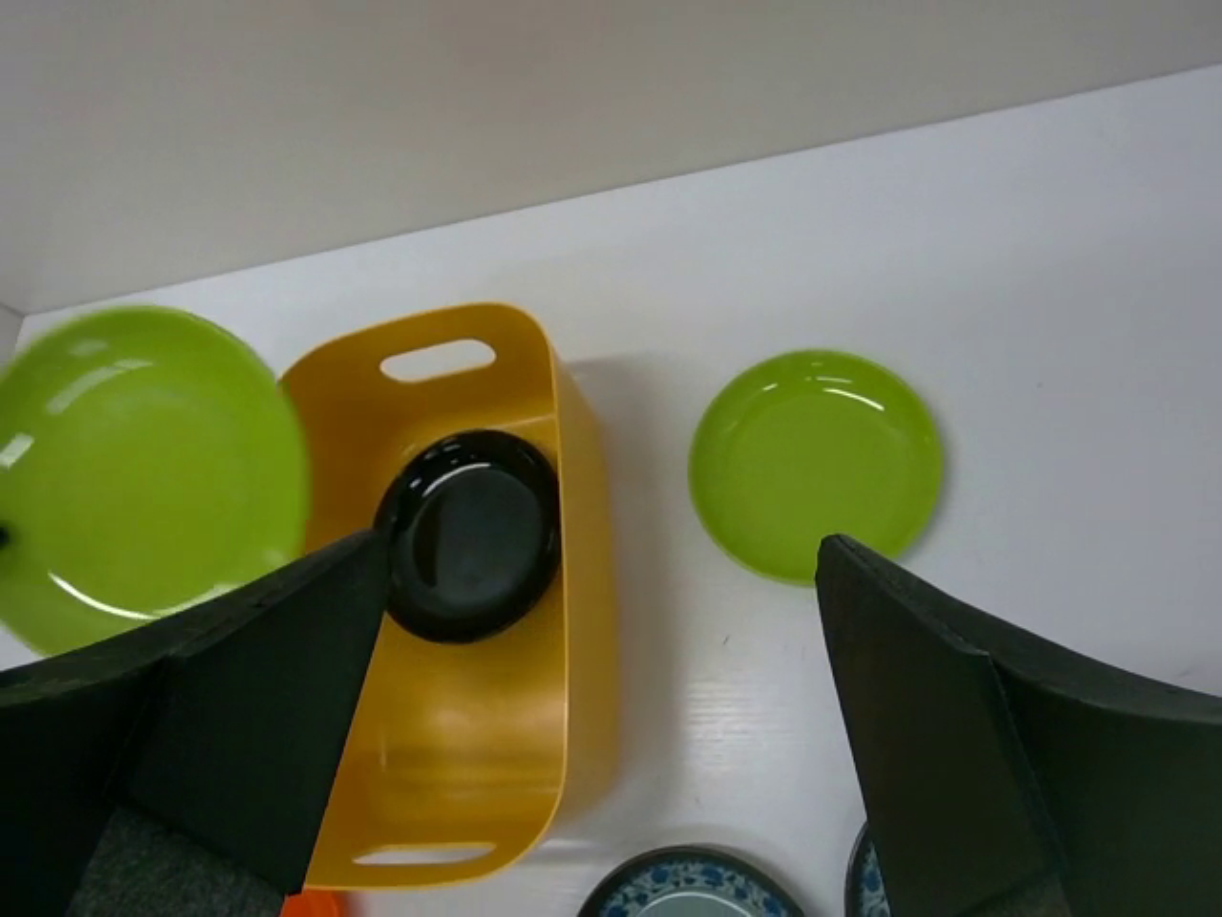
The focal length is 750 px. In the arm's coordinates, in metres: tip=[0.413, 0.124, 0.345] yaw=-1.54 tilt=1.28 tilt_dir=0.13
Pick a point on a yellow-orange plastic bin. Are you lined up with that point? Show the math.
Yellow-orange plastic bin: pixel (482, 740)
Spot straight below the gripper: (806, 689)
Error right in the image ~ -0.206 m
Error up in the image ~ -0.027 m
Image right, in the arm's axes = (cos(yaw), sin(yaw)) = (cos(-1.54), sin(-1.54)) = (0.031, -1.000)
Image up, in the arm's axes = (-sin(yaw), cos(yaw)) = (1.000, 0.031)
Move = error right * image right + error up * image up = -0.206 * (0.031, -1.000) + (-0.027) * (1.000, 0.031) = (-0.033, 0.205) m
Target = tip + move = (0.413, 0.124) + (-0.033, 0.205) = (0.380, 0.329) m
Length of the move = sqrt((-0.033)**2 + 0.205**2) = 0.208 m
Lined up (within 0.02 m)? 0.208 >= 0.02, so no
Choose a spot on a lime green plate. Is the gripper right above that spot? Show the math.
Lime green plate: pixel (816, 447)
Spot straight below the gripper: (806, 689)
Error right in the image ~ 0.018 m
Error up in the image ~ 0.145 m
Image right, in the arm's axes = (cos(yaw), sin(yaw)) = (cos(-1.54), sin(-1.54)) = (0.031, -1.000)
Image up, in the arm's axes = (-sin(yaw), cos(yaw)) = (1.000, 0.031)
Move = error right * image right + error up * image up = 0.018 * (0.031, -1.000) + 0.145 * (1.000, 0.031) = (0.146, -0.014) m
Target = tip + move = (0.413, 0.124) + (0.146, -0.014) = (0.559, 0.110) m
Length of the move = sqrt(0.146**2 + (-0.014)**2) = 0.147 m
Lined up (within 0.02 m)? 0.147 >= 0.02, so no
